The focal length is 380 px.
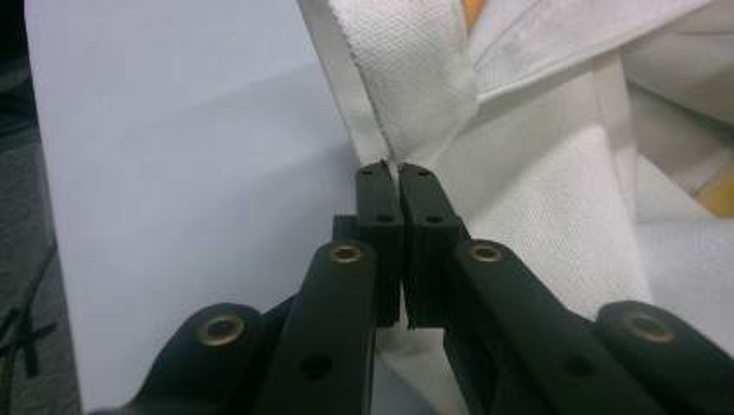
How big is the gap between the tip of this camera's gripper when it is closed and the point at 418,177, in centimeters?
1.1

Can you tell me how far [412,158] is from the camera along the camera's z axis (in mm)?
121

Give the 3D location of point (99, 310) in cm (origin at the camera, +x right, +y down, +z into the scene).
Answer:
(-8.9, 3.4, 12.4)

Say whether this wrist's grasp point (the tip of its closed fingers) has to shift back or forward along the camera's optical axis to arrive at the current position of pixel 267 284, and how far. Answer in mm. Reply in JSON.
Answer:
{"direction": "forward", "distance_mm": 21}

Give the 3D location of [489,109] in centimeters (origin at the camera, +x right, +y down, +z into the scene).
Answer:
(4.4, -3.6, 13.6)

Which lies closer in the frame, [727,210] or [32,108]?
[727,210]

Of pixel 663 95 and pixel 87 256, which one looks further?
pixel 663 95

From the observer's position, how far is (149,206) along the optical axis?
0.467ft

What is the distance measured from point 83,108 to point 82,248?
71mm

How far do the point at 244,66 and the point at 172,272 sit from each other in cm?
10.5

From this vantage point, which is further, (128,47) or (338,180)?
(128,47)

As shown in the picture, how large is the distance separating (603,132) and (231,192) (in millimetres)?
135

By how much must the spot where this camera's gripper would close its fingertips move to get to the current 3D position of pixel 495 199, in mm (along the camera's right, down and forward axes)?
(37, 2, 14)

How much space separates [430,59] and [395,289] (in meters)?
0.059

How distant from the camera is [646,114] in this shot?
0.537 feet

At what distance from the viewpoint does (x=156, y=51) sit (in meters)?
0.185

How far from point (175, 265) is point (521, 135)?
12.9 centimetres

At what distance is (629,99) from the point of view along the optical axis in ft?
0.546

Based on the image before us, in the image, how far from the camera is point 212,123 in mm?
163

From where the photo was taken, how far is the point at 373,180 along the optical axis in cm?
10.2

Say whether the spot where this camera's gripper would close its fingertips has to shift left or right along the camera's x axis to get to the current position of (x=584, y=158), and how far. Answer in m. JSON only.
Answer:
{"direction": "right", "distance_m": 0.063}

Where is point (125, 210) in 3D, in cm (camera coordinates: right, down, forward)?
(-9.2, 0.1, 14.2)

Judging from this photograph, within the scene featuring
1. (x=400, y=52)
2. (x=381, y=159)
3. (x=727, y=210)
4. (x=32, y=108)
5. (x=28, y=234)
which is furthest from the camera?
(x=32, y=108)

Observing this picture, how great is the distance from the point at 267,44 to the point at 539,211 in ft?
0.505

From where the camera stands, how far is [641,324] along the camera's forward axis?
6.1 cm

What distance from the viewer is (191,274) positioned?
0.427ft

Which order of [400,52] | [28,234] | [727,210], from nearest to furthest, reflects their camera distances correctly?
[400,52]
[727,210]
[28,234]
